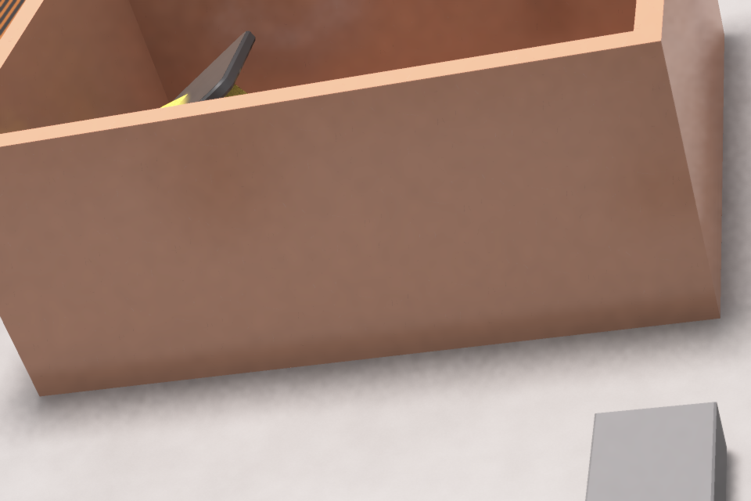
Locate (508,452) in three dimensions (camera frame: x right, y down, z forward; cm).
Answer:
(6.7, 10.2, 90.7)

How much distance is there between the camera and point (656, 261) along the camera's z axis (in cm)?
93.1

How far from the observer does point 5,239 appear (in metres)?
0.994

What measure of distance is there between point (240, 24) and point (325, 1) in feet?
0.207

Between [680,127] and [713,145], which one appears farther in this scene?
[713,145]

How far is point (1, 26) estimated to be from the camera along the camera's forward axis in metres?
3.705

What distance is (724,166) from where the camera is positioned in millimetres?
1060

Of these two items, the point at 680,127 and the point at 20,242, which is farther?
the point at 20,242

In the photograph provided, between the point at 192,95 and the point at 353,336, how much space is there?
199 millimetres

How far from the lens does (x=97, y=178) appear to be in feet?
3.143

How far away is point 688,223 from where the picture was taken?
0.914 m

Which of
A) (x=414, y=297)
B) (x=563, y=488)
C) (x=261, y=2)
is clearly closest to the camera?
(x=563, y=488)

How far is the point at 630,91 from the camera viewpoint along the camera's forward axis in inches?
34.40

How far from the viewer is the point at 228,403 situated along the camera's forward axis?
100.5 cm

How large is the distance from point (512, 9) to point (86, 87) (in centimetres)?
28.2

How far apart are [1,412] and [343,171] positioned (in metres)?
0.277

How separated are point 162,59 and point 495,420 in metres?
0.442

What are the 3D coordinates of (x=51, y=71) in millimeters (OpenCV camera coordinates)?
(-198, -109, 1100)

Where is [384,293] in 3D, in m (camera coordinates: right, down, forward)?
(0.005, 0.023, 0.973)

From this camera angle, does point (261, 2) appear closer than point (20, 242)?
No

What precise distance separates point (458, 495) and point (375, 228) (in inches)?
5.90

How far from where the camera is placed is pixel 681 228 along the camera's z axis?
36.10 inches

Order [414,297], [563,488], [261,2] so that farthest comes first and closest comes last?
[261,2], [414,297], [563,488]
